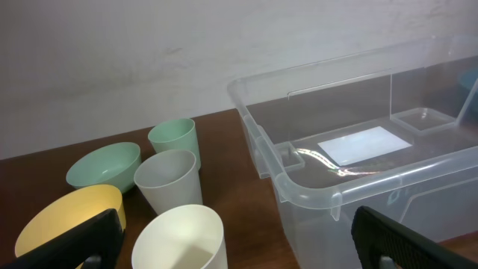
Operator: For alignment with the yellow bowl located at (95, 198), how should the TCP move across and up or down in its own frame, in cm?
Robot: Left by 20.5cm / down by 15.8cm
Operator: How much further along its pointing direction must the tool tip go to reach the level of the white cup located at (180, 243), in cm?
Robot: About 10.3cm
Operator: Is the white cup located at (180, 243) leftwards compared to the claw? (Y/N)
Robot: Y
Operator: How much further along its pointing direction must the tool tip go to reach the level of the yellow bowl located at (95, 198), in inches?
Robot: About 7.7in
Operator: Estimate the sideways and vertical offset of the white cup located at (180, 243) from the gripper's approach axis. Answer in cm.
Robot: Left by 6.1cm / down by 13.6cm
